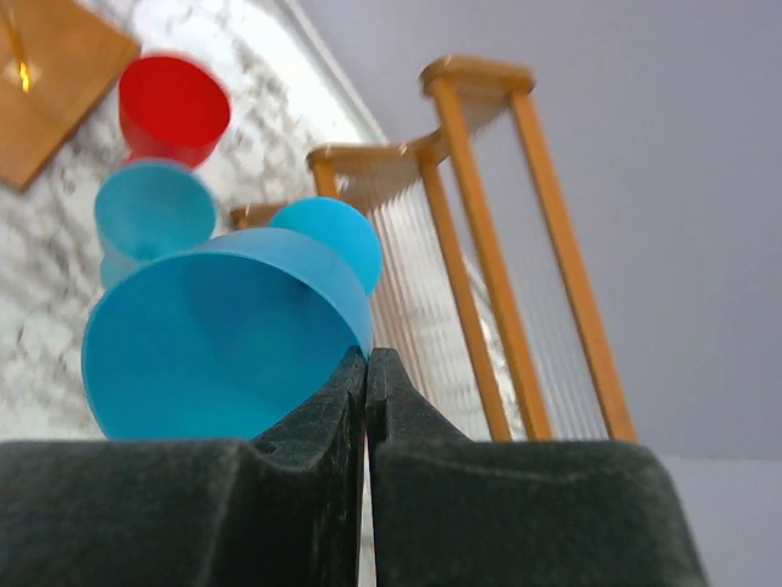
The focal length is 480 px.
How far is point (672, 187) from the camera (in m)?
0.488
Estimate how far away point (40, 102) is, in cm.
46.1
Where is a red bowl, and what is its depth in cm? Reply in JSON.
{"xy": [175, 107], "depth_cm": 41.1}
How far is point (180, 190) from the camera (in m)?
0.385
